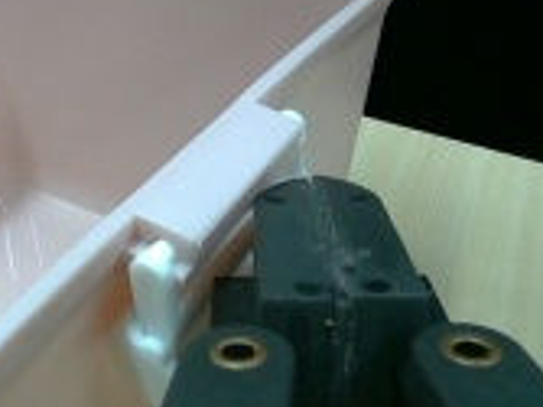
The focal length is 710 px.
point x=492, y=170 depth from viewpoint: 33.2 cm.
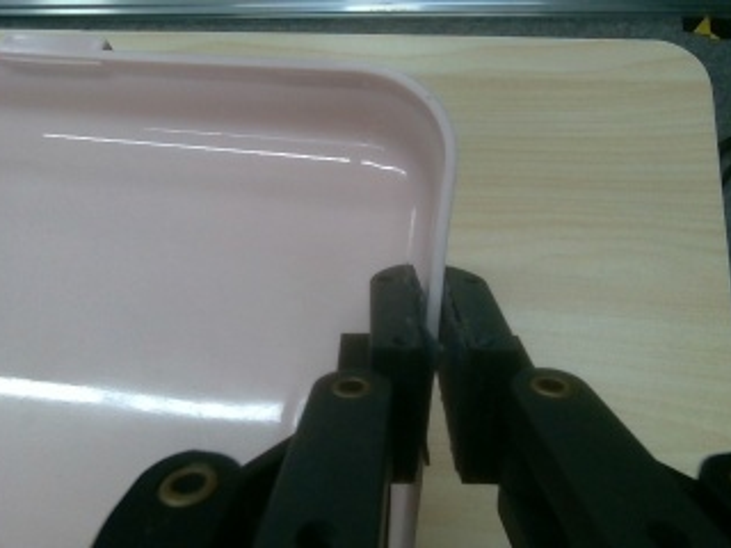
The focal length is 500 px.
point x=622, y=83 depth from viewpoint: 22.8 cm.
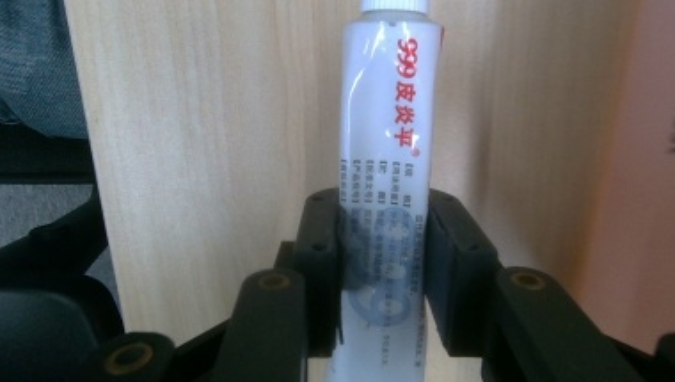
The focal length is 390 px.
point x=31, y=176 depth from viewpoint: 30.2 cm.
